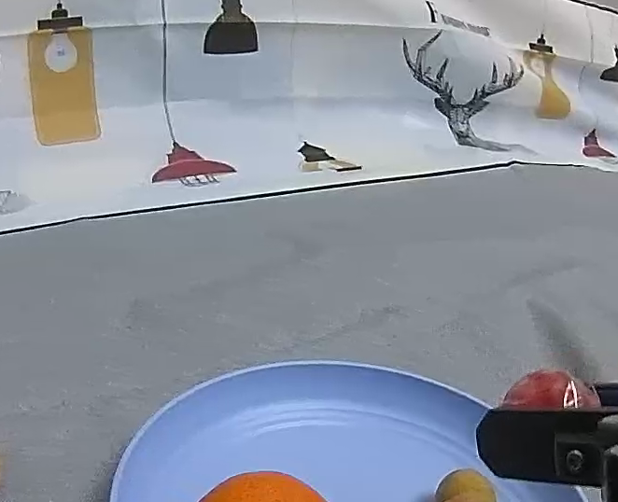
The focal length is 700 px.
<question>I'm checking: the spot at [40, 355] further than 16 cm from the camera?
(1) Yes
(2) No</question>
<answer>1</answer>
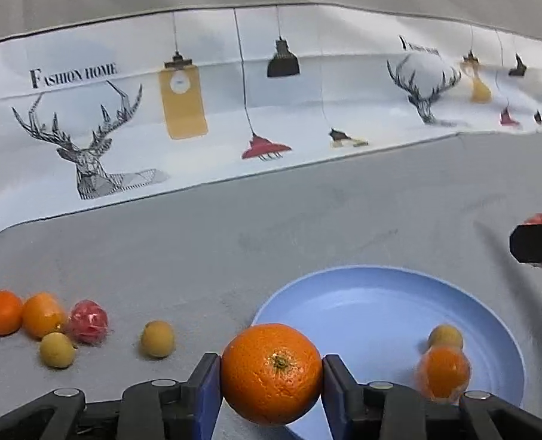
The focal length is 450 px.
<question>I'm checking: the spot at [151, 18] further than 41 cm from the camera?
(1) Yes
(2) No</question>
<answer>1</answer>
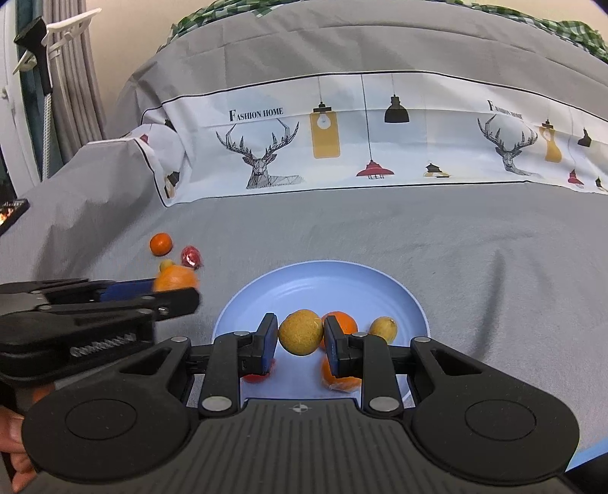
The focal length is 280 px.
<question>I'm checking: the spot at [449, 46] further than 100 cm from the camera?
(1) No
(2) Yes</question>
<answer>1</answer>
